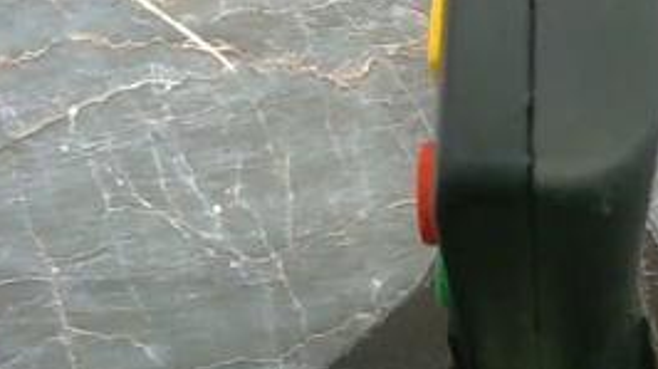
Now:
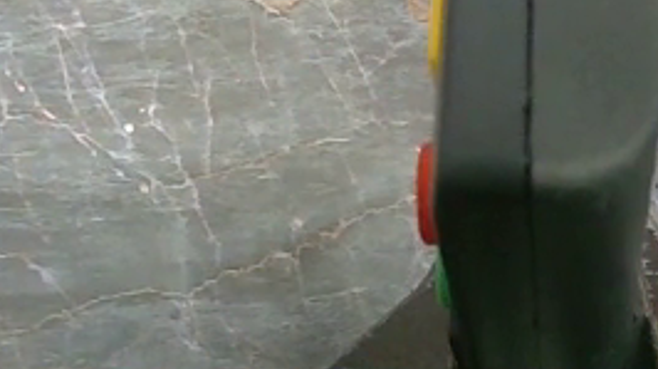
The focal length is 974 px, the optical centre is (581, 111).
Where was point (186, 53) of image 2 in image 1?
[266, 133]
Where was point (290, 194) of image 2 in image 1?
[369, 257]
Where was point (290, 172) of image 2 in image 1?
[367, 236]
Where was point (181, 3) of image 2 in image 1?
[259, 87]
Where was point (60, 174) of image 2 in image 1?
[158, 257]
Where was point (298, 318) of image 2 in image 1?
out of view
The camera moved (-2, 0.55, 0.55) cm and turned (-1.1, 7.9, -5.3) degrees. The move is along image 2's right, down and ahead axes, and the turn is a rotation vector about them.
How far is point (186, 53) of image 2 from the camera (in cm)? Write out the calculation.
Same point in image 1: (266, 133)
Lens distortion: small
With the camera's turn undone = (266, 133) rotated by (1.1, -7.9, 5.3) degrees = (110, 78)
Disparity in x = 110 − 186 = -76 px
Pixels from centre = 110 − 581 = -471 px
Depth = (focal length × move right − pixels from centre × move ahead) ÷ disparity = (974 × (-2) − (-471) × 0.55) ÷ (-76) = (-1948 − (-259.05)) ÷ (-76) = -1688.95 ÷ (-76) = 22.2 cm
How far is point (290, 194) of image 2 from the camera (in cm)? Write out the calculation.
Same point in image 1: (369, 257)
Lens distortion: small
With the camera's turn undone = (369, 257) rotated by (1.1, -7.9, 5.3) degrees = (211, 216)
Disparity in x = 211 − 290 = -79 px
Pixels from centre = 211 − 581 = -370 px
Depth = (focal length × move right − pixels from centre × move ahead) ÷ disparity = (974 × (-2) − (-370) × 0.55) ÷ (-79) = (-1948 − (-203.5)) ÷ (-79) = -1744.5 ÷ (-79) = 22.1 cm
